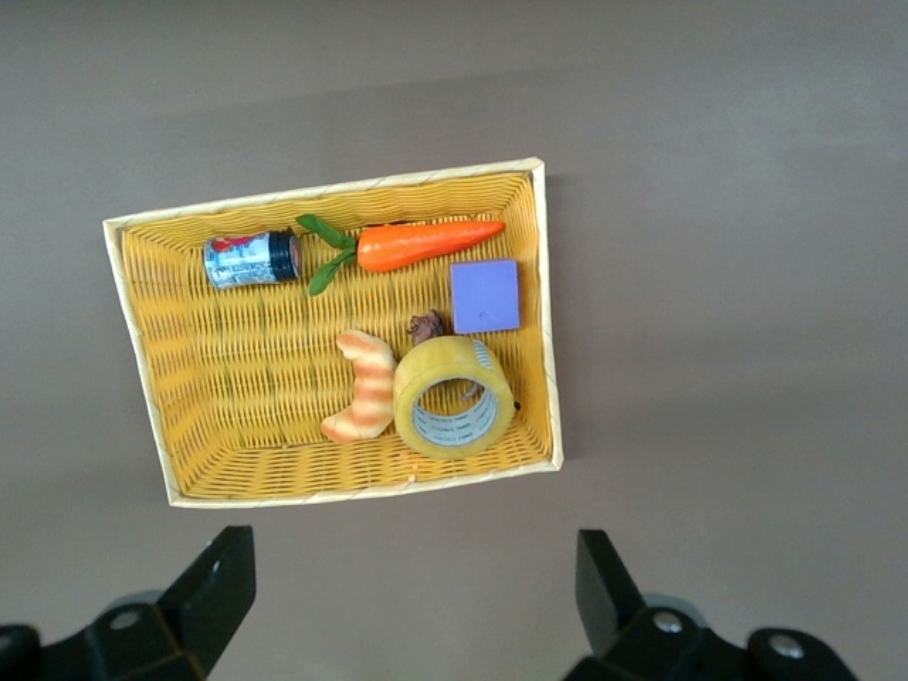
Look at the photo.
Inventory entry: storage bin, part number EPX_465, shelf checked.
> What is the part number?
EPX_465
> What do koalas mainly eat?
Koalas mainly eat eucalyptus leaves.
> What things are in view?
A wicker basket holding a carrot, a small blue can or bottle, a purple block, a roll of tape, a croissant-shaped item and a small brown-purple object, with black gripper fingers below on a grey surface.
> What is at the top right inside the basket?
An orange carrot with green leaves
> Width across the tape at pixel (x=422, y=388), please. Round it.
4 inches
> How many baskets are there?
One basket
